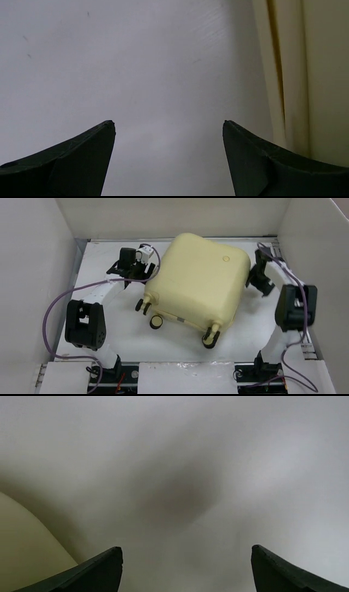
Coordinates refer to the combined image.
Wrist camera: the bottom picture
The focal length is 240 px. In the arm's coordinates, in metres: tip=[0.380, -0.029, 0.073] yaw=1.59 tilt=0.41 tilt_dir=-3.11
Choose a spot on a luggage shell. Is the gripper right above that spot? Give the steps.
Luggage shell: pixel (30, 536)
Where the gripper would land: (188, 516)
Offset right in the image ≈ -0.104 m
Offset up in the image ≈ 0.005 m (as if seen from straight overhead; perspective puts the point's pixel below the landing spot)
Image right, in the arm's axes = (cos(yaw), sin(yaw)) = (cos(1.59), sin(1.59)) = (-0.019, 1.000)
Image up, in the arm's axes = (-sin(yaw), cos(yaw)) = (-1.000, -0.019)
Move = offset right × image right + offset up × image up = -0.104 × (-0.019, 1.000) + 0.005 × (-1.000, -0.019) = (-0.003, -0.104) m
Goal = tip + move = (0.380, -0.029) + (-0.003, -0.104) = (0.377, -0.133) m
Length of the move = √((-0.003)² + (-0.104)²) = 0.104 m
Lined up (within 0.02 m)? 0.104 ≥ 0.02, so no
